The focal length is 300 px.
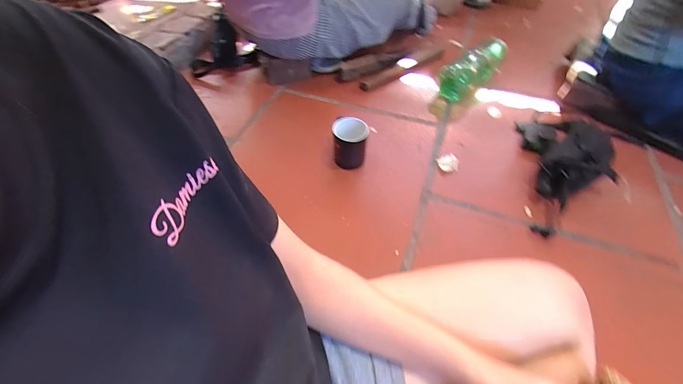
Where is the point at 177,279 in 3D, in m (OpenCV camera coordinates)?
(-0.103, 0.055, 0.186)

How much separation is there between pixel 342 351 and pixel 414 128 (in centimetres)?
66.8

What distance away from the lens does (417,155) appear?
0.785 metres

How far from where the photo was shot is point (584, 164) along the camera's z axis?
2.190 feet

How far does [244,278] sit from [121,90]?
15.1 centimetres

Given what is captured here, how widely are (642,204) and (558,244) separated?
274 millimetres

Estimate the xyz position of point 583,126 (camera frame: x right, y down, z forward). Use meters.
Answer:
(0.651, -0.175, 0.796)

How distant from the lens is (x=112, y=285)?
160 mm

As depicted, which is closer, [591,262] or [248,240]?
[248,240]

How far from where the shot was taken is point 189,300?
0.619 ft

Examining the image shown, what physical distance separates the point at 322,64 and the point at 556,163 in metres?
0.713

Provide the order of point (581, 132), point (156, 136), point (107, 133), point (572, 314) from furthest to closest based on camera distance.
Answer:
point (581, 132) > point (572, 314) > point (156, 136) > point (107, 133)

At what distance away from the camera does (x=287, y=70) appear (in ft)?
3.155

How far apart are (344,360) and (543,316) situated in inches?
9.98

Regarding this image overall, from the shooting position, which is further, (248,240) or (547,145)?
(547,145)

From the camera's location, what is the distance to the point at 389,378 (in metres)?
0.330

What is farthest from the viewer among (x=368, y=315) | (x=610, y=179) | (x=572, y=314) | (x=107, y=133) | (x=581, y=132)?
(x=581, y=132)

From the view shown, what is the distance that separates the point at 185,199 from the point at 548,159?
77.0 centimetres

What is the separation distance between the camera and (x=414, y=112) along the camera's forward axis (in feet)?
2.966

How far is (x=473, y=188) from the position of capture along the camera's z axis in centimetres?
71.4

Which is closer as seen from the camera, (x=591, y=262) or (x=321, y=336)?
(x=321, y=336)

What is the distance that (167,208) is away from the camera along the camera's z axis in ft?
0.626

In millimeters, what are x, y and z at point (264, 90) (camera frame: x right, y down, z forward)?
(-246, -326, 952)
